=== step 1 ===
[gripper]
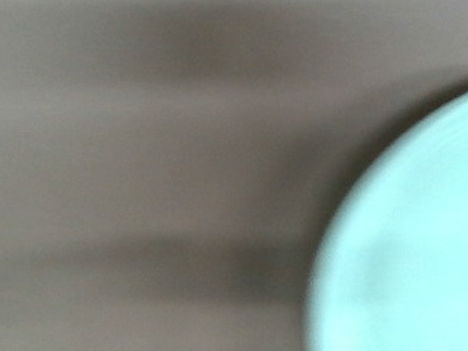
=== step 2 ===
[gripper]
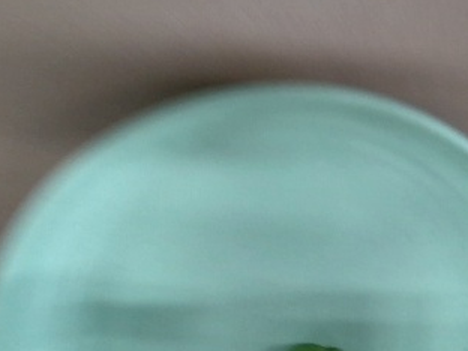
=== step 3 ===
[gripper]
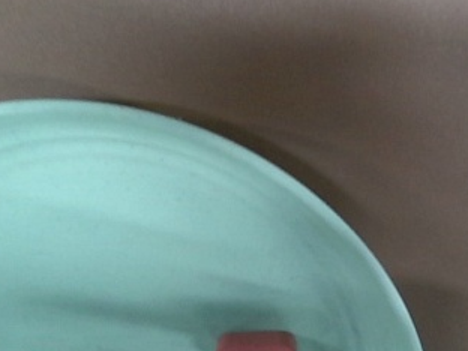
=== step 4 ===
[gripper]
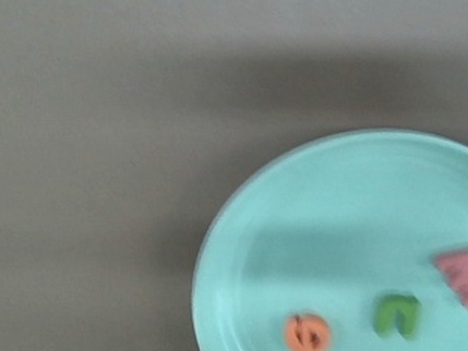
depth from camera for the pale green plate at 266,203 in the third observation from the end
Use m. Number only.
0.200

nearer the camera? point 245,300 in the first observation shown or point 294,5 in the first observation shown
point 294,5 in the first observation shown

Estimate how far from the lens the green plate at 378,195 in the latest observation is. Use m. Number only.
0.299

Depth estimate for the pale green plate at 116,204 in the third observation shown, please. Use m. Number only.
0.178

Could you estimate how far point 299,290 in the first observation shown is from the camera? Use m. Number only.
0.246

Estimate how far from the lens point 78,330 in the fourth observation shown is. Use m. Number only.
0.360

